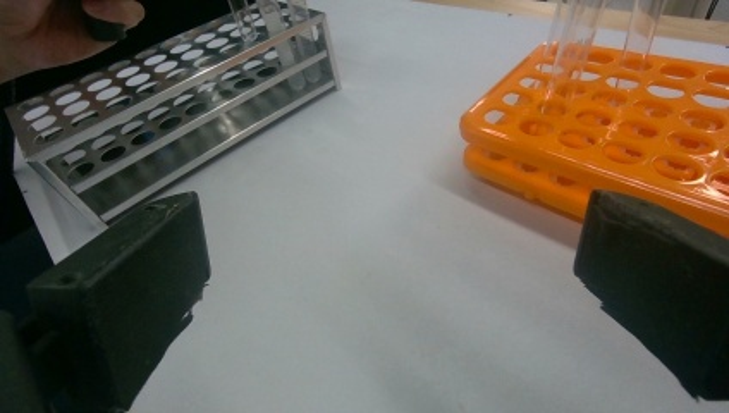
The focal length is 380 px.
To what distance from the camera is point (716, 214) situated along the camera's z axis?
15.8 centimetres

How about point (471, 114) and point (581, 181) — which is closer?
point (581, 181)

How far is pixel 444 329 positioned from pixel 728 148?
16.1 centimetres

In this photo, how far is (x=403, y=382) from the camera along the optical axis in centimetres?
17.3

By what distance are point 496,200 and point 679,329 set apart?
18.1 centimetres

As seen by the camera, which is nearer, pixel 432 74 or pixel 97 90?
pixel 97 90

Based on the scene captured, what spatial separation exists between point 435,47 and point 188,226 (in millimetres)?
387

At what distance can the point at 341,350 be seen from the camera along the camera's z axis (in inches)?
7.44

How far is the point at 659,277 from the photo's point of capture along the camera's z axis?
0.218ft

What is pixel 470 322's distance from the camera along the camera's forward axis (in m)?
0.19

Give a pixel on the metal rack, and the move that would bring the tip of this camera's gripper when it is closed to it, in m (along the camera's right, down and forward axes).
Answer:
(171, 110), offset (-0.164, -0.083, 0.187)

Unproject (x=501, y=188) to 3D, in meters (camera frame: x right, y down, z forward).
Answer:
(0.091, -0.012, 0.247)

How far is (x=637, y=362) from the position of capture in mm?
163

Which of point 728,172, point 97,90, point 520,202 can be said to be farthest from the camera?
point 97,90

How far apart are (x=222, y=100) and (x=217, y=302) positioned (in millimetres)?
167

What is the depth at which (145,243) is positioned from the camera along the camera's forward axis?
0.07 metres

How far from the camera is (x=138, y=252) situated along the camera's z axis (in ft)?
0.21

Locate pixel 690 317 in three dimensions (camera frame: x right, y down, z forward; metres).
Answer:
(0.055, 0.019, 0.062)
